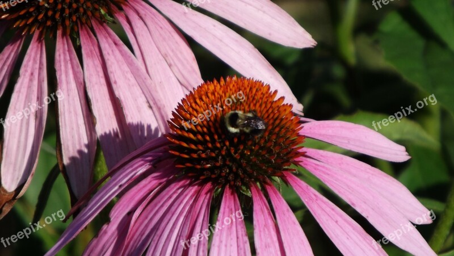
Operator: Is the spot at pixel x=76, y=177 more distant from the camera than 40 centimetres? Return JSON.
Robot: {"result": false}
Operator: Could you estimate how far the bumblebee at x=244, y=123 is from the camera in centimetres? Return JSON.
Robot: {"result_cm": 24.8}
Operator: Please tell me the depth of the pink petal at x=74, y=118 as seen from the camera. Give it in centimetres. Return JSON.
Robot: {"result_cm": 27.2}
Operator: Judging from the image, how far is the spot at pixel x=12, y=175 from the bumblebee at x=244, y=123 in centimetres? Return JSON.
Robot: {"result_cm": 6.8}
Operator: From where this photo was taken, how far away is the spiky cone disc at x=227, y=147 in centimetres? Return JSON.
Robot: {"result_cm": 25.6}
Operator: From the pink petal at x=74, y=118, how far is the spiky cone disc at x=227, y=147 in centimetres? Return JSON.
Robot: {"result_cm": 4.6}
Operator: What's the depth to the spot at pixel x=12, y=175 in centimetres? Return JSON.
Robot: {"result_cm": 26.9}
